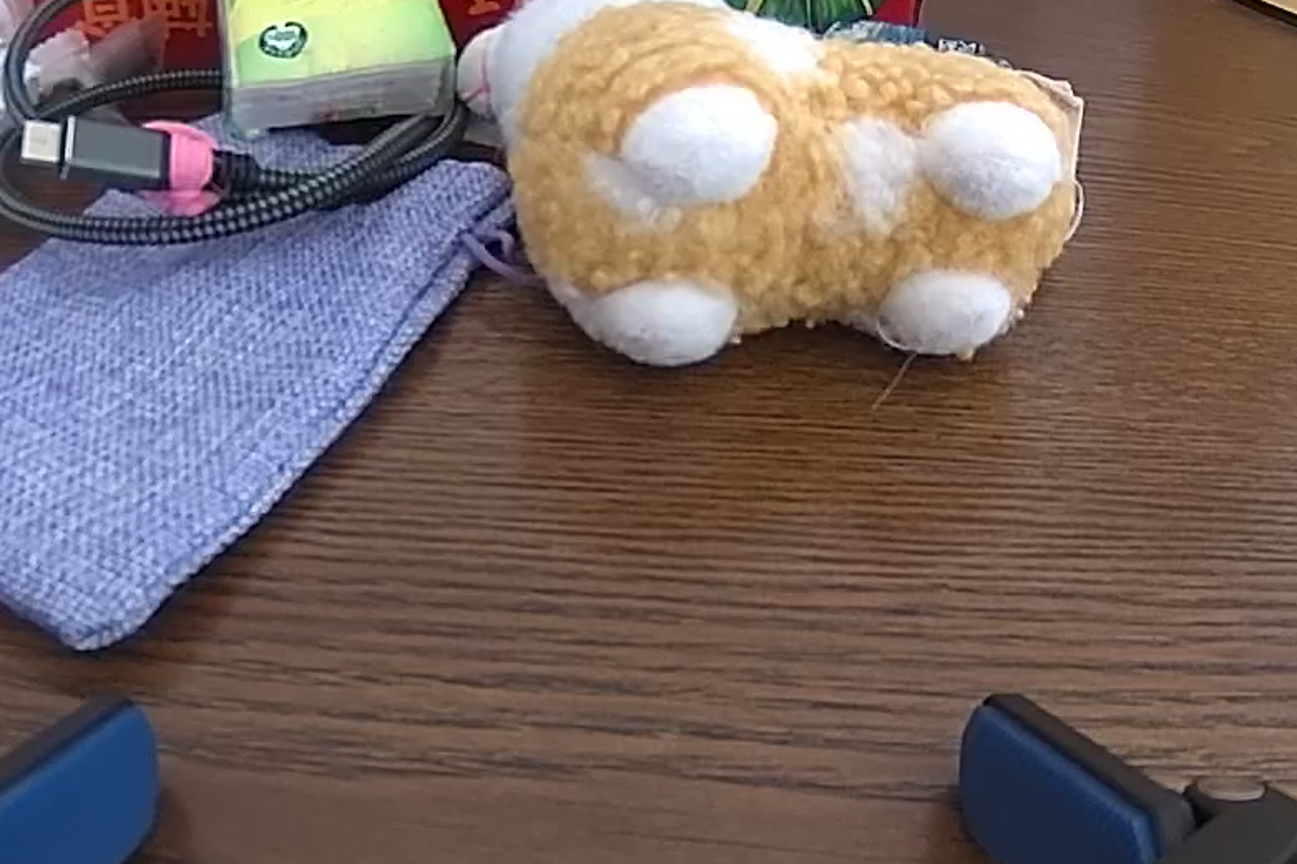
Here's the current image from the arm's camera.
Question: Would turning the camera left swing it toward or away from the lilac cloth pouch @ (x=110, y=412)?
Answer: toward

Question: When the lilac cloth pouch is pulled away from the plush toy, which side of the lilac cloth pouch goes last, right or left?
Answer: right

